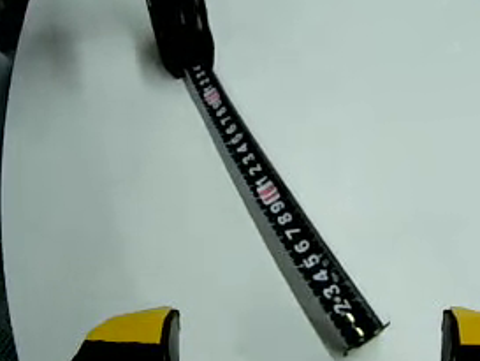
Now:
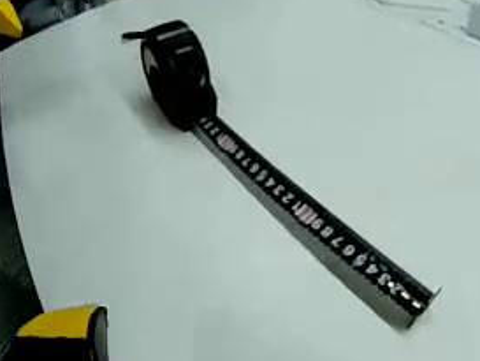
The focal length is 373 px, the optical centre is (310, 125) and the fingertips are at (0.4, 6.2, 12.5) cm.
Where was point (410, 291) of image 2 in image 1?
[357, 314]
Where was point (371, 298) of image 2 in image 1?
[311, 310]
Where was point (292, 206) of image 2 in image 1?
[257, 181]
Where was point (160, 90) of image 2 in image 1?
[161, 33]
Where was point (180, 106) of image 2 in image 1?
[171, 50]
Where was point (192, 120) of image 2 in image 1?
[184, 67]
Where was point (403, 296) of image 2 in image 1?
[347, 318]
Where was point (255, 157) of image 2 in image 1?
[235, 117]
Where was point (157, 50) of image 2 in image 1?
out of view
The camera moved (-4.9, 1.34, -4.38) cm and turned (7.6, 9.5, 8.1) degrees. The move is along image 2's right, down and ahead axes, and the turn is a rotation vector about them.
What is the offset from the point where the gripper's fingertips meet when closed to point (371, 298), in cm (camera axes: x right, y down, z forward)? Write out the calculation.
Same point in image 1: (311, 310)
Lens distortion: large, but it mostly cancels out here
Without the rotation = (311, 310) rotated by (-7.6, -9.5, -8.1) degrees = (279, 380)
Parallax in x = 279 − 371 = -92 px
Pixels from centre = 279 − 310 = -31 px
Depth = (focal length × move right − pixels from centre × move ahead) ÷ parallax = (373 × (-4.9) − (-31) × (-4.38)) ÷ (-92) = (-1827.7 − 135.78) ÷ (-92) = -1963.48 ÷ (-92) = 21.3 cm
Right of the camera ≈ 3.8 cm
Down from the camera ≈ 10.7 cm
Offset = (right, down, depth) − fingertips = (3.8, 10.7, 21.3) − (0.4, 6.2, 12.5) = (3.4, 4.5, 8.8) cm
Would closing now pinch that exact spot? no
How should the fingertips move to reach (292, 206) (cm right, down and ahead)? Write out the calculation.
Same point in image 1: (257, 181)
Lens distortion: small
Without the rotation = (257, 181) rotated by (-7.6, -9.5, -8.1) degrees = (202, 248)
Parallax in x = 202 − 292 = -90 px
Pixels from centre = 202 − 310 = -108 px
Depth = (focal length × move right − pixels from centre × move ahead) ÷ parallax = (373 × (-4.9) − (-108) × (-4.38)) ÷ (-90) = (-1827.7 − 473.04) ÷ (-90) = -2300.74 ÷ (-90) = 25.6 cm
Right of the camera = (x − centre x) × depth ÷ focal length = (292 − 310) × 25.6 ÷ 373 = -1.2 cm
Down from the camera = (y − centre y) × depth ÷ focal length = (206 − 125) × 25.6 ÷ 373 = 5.6 cm
Offset = (right, down, depth) − fingertips = (-1.2, 5.6, 25.6) − (0.4, 6.2, 12.5) = (-1.6, -0.6, 13.1) cm
Would closing now pinch that exact spot? no
